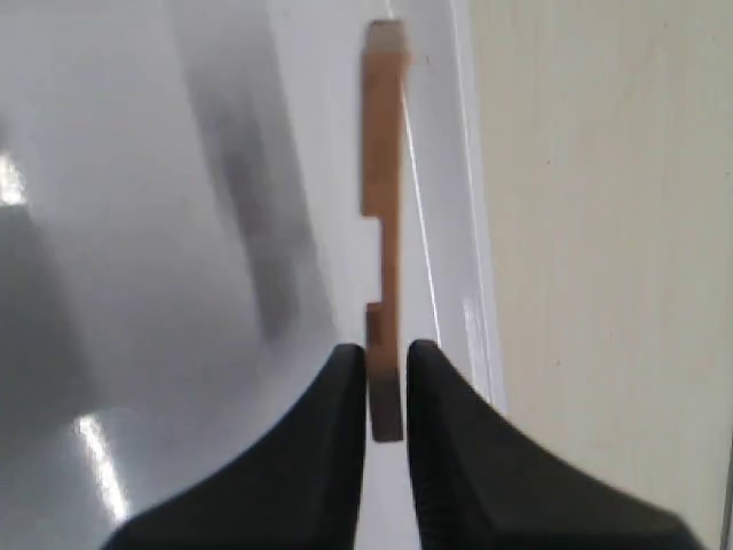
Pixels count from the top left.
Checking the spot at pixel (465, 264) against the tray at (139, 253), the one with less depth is the tray at (139, 253).
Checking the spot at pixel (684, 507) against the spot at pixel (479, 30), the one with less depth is the spot at pixel (479, 30).
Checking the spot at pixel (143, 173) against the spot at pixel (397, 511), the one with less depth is the spot at pixel (143, 173).
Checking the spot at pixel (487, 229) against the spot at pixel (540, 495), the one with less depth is the spot at pixel (540, 495).
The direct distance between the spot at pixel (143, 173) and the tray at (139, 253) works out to 1.6 cm.
